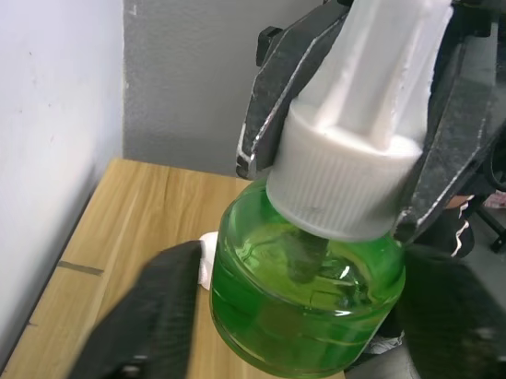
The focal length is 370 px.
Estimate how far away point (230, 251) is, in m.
0.083
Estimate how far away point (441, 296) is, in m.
0.069
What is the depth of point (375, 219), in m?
0.071
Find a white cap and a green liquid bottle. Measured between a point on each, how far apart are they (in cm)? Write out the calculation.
White cap: pixel (356, 124), depth: about 6.1 cm
Green liquid bottle: pixel (300, 300), depth: about 7.8 cm
Difference across the image: about 3.4 cm
Depth difference = 7.8 - 6.1 = 1.7 cm
Total distance = sqrt(difference across the image^2 + depth difference^2) = sqrt(3.4^2 + 1.7^2) = 3.8 cm
